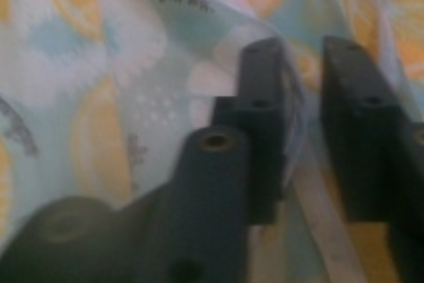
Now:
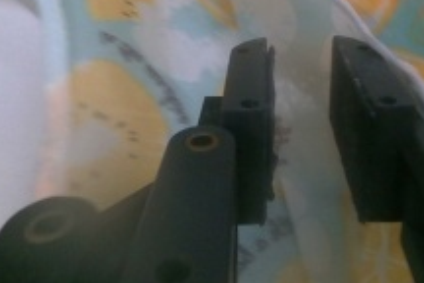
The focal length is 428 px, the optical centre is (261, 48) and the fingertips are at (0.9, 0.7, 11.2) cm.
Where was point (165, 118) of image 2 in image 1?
[10, 152]
